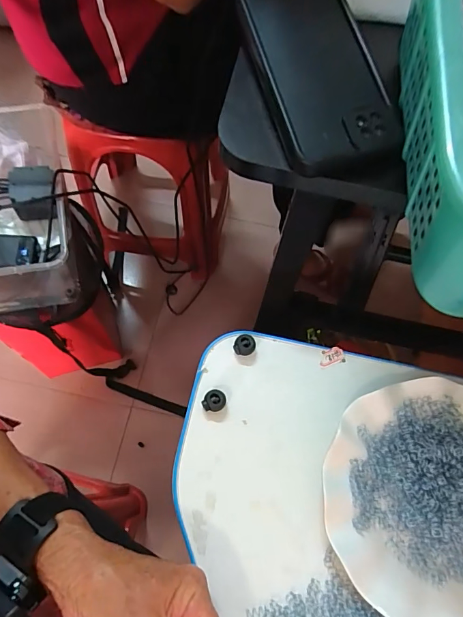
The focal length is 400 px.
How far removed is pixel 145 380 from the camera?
97.7 cm

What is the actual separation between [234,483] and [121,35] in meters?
0.59

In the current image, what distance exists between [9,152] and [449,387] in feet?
3.78

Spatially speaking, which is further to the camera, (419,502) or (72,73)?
(72,73)

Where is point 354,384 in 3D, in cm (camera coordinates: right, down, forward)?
(10.5, 7.4, 33.5)

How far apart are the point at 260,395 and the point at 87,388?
759 mm

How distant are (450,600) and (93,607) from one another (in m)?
0.25

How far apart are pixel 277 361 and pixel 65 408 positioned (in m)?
0.77

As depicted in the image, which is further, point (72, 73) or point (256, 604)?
point (72, 73)

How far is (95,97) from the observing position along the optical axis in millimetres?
682

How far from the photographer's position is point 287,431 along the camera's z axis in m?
0.31

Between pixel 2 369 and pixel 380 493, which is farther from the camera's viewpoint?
pixel 2 369

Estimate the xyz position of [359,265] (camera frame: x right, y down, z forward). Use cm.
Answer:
(14.5, -3.5, 47.5)

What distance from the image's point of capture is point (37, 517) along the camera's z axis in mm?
236

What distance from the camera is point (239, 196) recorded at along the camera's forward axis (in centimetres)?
124.9

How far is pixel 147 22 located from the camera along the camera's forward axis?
564 mm

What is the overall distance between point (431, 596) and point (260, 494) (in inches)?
5.50

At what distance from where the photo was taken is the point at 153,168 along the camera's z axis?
128.1 centimetres

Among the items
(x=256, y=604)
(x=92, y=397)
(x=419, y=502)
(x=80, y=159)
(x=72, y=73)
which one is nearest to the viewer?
(x=256, y=604)

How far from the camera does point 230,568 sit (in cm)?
25.9

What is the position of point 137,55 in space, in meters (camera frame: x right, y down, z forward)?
(-0.125, -0.308, 0.591)

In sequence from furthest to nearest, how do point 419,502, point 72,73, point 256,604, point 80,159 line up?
point 80,159 > point 72,73 > point 419,502 > point 256,604

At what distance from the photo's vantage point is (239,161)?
30.5 centimetres
